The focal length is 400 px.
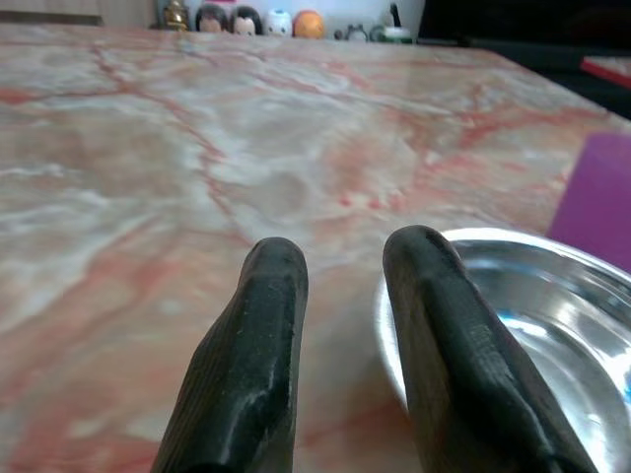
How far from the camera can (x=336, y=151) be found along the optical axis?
0.393 meters

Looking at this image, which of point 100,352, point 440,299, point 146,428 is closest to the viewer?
point 440,299

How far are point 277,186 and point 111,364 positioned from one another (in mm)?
185

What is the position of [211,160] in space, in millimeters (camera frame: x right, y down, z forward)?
(-97, -67, 356)

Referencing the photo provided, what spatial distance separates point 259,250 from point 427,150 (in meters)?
0.356

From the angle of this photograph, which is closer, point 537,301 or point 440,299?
point 440,299

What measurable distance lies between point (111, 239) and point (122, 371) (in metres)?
0.105

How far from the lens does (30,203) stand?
285 millimetres

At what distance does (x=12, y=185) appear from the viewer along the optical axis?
0.987 feet

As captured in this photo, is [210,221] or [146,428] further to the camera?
[210,221]

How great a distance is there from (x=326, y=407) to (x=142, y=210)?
0.643ft

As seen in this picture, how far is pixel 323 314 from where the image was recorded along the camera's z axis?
0.743ft

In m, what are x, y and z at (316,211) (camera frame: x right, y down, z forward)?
(-0.003, -0.018, 0.307)

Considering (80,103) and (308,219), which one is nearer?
(308,219)

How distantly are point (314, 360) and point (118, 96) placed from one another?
1.362 ft

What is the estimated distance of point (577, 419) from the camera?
7.21 inches

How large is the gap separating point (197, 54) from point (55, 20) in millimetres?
420

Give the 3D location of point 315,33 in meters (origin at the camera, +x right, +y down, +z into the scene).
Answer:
(-0.019, -0.673, 1.331)

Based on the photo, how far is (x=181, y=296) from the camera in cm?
22.8

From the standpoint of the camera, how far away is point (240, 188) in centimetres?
32.3

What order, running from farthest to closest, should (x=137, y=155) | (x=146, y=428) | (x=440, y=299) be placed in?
(x=137, y=155), (x=146, y=428), (x=440, y=299)

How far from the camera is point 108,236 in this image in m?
0.264

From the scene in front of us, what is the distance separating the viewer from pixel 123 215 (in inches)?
11.14
